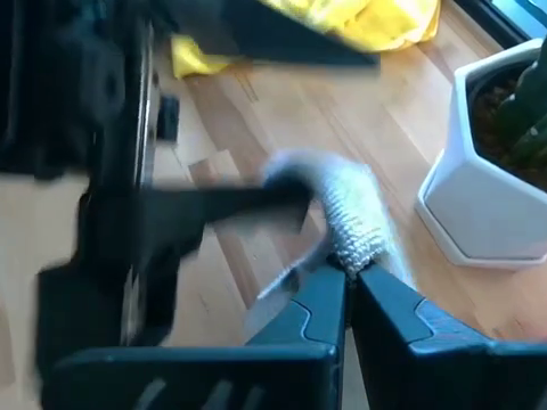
> please estimate depth for point 235,292
A rough figure will do.
13 inches.
> How far away does point 500,259 sit from the point where this was shot? A rough figure will do.
11 inches.
> Looking at this photo, is point 64,392 or point 505,206 farther from where the picture was taken?
Point 505,206.
> Can you tell how far point 492,153 is from the camera? A rough figure will do.
9 inches.
> distance camera point 464,240
A rough figure will do.
12 inches.
> Depth of point 483,272 from the viewer? A rough figure will do.
12 inches.
> Estimate the true distance between point 492,153 and point 235,292. A rough figure will do.
9 inches.
